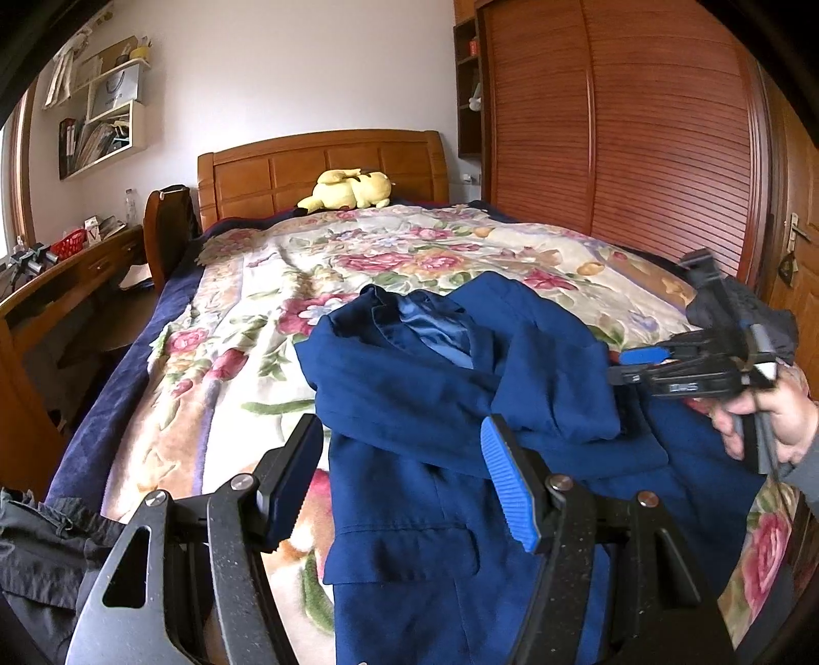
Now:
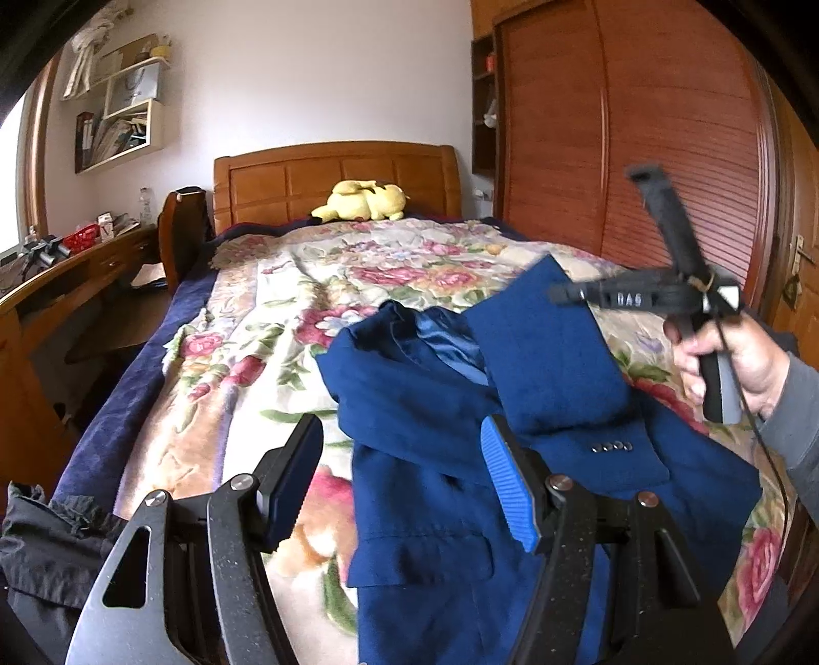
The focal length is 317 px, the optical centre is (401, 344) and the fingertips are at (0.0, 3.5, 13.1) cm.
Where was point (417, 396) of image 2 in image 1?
[398, 382]
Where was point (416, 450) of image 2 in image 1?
[397, 439]
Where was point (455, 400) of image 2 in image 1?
[438, 385]
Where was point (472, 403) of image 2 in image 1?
[456, 387]
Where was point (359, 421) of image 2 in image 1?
[337, 410]
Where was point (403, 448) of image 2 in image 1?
[383, 437]
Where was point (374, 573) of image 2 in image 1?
[351, 569]
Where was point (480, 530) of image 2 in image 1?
[464, 523]
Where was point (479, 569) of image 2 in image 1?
[463, 564]
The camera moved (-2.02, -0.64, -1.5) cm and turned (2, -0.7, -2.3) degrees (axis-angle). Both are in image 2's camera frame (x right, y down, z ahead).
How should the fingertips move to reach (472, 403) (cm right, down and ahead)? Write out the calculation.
Same point in image 1: (456, 387)
Lens distortion: too large to triangulate
Estimated depth ≈ 34.1 cm
Right of the camera ≈ 7.9 cm
Down from the camera ≈ 6.6 cm
From the fingertips = (right, down, depth) - fingertips = (7.9, 6.6, 34.1) - (0.0, 3.5, 13.1) = (7.9, 3.1, 21.0) cm
Would the fingertips close on that exact spot? no
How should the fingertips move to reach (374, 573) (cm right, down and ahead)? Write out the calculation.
Same point in image 1: (351, 569)
Lens distortion: too large to triangulate
Estimated depth ≈ 19.1 cm
Right of the camera ≈ -2.0 cm
Down from the camera ≈ 17.2 cm
From the fingertips = (right, down, depth) - fingertips = (-2.0, 17.2, 19.1) - (0.0, 3.5, 13.1) = (-2.0, 13.7, 6.0) cm
Would the fingertips close on that exact spot? no
